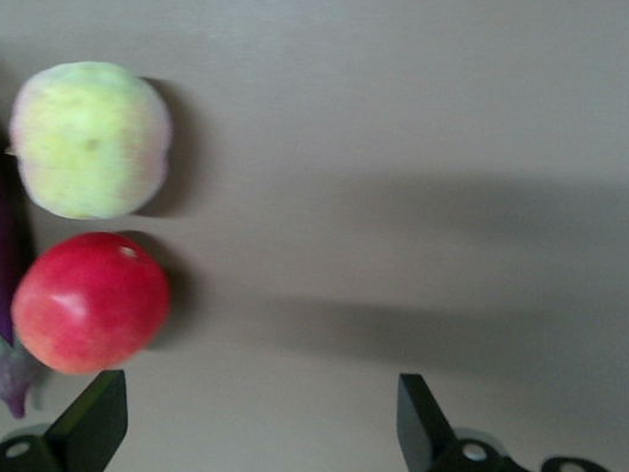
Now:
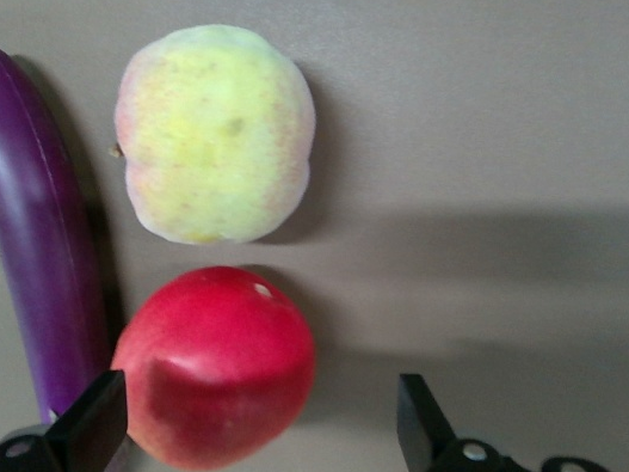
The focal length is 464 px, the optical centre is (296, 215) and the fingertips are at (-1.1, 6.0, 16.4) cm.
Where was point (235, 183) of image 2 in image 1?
[94, 181]
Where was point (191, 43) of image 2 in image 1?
[65, 81]
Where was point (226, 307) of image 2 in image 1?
[95, 263]
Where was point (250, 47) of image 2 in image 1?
[108, 85]
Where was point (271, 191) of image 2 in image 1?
[123, 187]
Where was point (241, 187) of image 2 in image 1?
[98, 184]
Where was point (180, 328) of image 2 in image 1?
[60, 276]
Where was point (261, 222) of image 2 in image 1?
[119, 206]
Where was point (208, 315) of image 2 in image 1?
[81, 268]
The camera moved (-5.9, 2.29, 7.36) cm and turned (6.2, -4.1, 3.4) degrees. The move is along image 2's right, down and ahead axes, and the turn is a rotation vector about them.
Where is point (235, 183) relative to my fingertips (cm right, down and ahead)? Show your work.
In image 1: (94, 181)
Lens distortion: small
Corrected for the turn = (94, 181) rotated by (-6.2, 4.1, -3.4) degrees = (132, 242)
Shift in x = 132 - 235 = -103 px
Pixels from centre = 132 - 296 = -164 px
Depth = (focal length * move right - pixels from centre * move ahead) / shift = (464 * (-5.9) - (-164) * 7.36) / (-103) = (-2737.6 - (-1207.04)) / (-103) = -1530.56 / (-103) = 14.9 cm
Right of the camera = (x - centre x) * depth / focal length = (235 - 296) * 14.9 / 464 = -2.0 cm
Down from the camera = (y - centre y) * depth / focal length = (183 - 215) * 14.9 / 464 = -1.0 cm
From the fingertips = (right, down, depth) - fingertips = (-2.0, -1.0, 14.9) - (-1.1, 6.0, 16.4) = (-0.9, -7.0, -1.5) cm
Between the fingers? no
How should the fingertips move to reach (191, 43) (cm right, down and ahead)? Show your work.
In image 1: (65, 81)
Lens distortion: small
Corrected for the turn = (65, 81) rotated by (-6.2, 4.1, -3.4) degrees = (104, 149)
Shift in y = 149 - 43 = 106 px
Pixels from centre = 149 - 215 = -66 px
Depth = (focal length * move down - pixels from centre * move ahead) / shift = (464 * 2.29 - (-66) * 7.36) / 106 = (1062.56 - (-485.76)) / 106 = 1548.32 / 106 = 14.6 cm
Right of the camera = (x - centre x) * depth / focal length = (191 - 296) * 14.6 / 464 = -3.3 cm
Down from the camera = (y - centre y) * depth / focal length = (43 - 215) * 14.6 / 464 = -5.4 cm
From the fingertips = (right, down, depth) - fingertips = (-3.3, -5.4, 14.6) - (-1.1, 6.0, 16.4) = (-2.2, -11.4, -1.8) cm
Between the fingers? no
